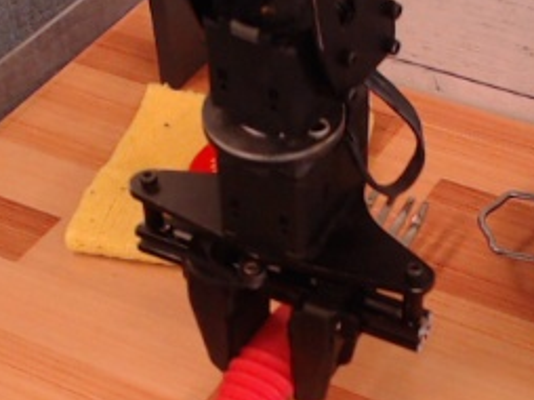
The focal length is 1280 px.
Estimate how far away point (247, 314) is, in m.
0.432
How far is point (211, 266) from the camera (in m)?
0.400
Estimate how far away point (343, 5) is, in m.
0.339
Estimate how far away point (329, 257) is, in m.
0.383
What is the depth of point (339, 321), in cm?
38.9
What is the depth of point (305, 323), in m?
0.394
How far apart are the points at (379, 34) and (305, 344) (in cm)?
10.4
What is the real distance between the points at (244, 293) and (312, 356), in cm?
3.7
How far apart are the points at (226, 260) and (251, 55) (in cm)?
9.0
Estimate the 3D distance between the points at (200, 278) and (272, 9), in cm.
10.2
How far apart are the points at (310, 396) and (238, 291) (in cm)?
4.2
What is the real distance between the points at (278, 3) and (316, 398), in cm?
14.0
